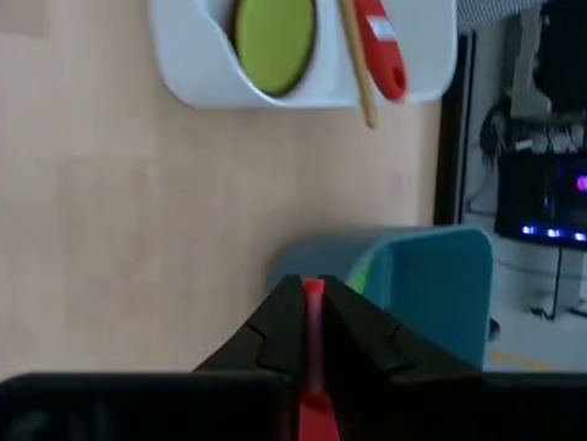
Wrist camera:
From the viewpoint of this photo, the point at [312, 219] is 0.277 meters away.
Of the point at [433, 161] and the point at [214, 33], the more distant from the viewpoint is the point at [433, 161].
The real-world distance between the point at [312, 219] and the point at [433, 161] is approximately 0.144 meters.
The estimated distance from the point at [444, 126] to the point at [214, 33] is 0.270 meters.
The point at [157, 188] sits 0.205 meters from the camera.
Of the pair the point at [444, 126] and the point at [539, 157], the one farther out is the point at [539, 157].
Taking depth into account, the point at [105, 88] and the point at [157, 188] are 0.053 meters apart.
